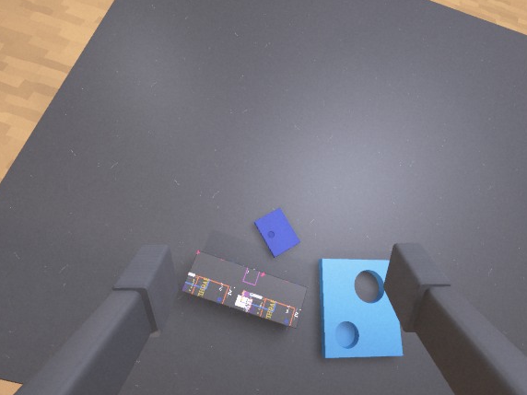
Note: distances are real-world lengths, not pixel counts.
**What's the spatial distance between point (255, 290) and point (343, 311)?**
Around 133 mm.

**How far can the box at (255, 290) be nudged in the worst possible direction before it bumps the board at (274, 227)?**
Around 29 mm.

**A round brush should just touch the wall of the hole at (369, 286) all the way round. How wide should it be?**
Around 48 mm.

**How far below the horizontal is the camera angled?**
Around 71 degrees.

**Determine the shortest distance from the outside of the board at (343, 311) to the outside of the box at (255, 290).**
Around 28 mm.

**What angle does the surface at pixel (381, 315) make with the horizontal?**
Around 0 degrees.

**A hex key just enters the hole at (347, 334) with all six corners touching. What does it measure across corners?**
Around 36 mm.

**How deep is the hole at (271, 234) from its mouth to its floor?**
Around 4 mm.

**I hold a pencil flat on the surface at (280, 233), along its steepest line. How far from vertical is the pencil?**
Around 90 degrees.

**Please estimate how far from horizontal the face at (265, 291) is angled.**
Around 0 degrees.

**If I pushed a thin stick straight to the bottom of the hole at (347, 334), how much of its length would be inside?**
Around 15 mm.

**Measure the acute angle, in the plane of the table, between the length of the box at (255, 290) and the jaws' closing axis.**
Around 18 degrees.

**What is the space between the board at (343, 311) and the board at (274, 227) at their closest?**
Around 39 mm.

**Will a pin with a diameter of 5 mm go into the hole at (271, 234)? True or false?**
True.

